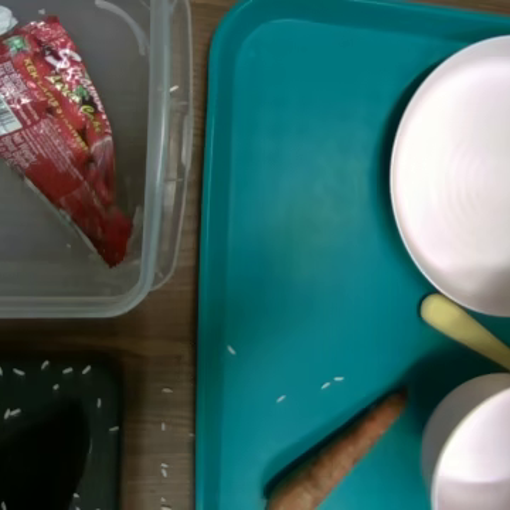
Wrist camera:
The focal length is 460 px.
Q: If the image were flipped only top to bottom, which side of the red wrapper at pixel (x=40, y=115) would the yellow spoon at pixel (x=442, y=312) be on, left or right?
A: right
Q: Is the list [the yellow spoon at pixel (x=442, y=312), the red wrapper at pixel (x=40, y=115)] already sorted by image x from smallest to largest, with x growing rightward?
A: no
